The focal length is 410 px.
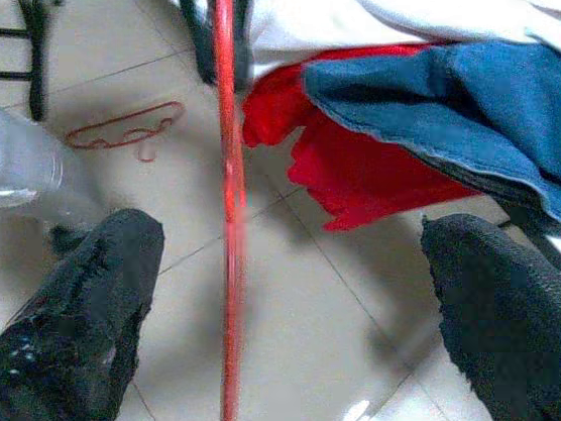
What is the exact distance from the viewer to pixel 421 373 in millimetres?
1042

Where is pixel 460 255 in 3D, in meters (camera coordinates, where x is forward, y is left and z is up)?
(0.087, -0.038, -0.010)

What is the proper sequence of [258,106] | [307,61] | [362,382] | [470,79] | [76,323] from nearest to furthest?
[76,323]
[470,79]
[307,61]
[258,106]
[362,382]

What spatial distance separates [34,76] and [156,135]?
0.326 metres

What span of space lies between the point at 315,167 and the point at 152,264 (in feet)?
1.376

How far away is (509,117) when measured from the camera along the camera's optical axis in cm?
29.0

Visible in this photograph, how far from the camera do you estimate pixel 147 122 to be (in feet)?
3.473

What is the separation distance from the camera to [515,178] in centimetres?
27.8

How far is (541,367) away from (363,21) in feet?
1.066

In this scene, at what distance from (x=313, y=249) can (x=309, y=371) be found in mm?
295

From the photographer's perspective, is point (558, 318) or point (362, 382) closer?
point (558, 318)

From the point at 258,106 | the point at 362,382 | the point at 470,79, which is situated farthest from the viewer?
the point at 362,382

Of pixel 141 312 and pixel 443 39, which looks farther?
pixel 443 39

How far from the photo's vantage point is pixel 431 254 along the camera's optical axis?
9.8 centimetres

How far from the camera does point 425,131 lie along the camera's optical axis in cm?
29.7

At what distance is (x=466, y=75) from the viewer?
27.3 cm

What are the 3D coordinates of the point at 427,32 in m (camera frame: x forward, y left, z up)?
(0.321, -0.115, 0.140)

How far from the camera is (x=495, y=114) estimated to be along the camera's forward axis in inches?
11.32

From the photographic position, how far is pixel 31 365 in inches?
2.21

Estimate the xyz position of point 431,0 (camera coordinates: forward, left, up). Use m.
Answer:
(0.308, -0.114, 0.159)

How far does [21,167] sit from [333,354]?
795 millimetres

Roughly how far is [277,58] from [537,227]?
0.876ft

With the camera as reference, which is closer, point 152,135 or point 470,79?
point 470,79
